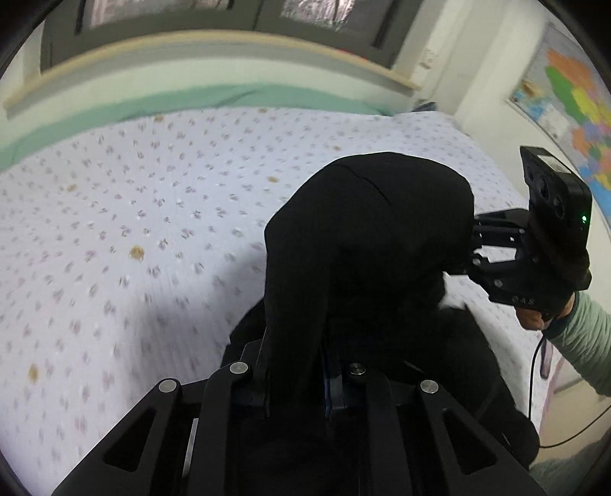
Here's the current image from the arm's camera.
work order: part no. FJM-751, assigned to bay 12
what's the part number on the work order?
FJM-751

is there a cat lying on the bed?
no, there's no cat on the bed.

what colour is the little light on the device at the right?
the little light is green.

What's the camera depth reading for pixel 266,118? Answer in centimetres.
43.7 centimetres

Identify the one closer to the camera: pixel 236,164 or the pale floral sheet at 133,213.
the pale floral sheet at 133,213

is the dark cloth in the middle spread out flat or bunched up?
it's bunched up and raised off the bed.

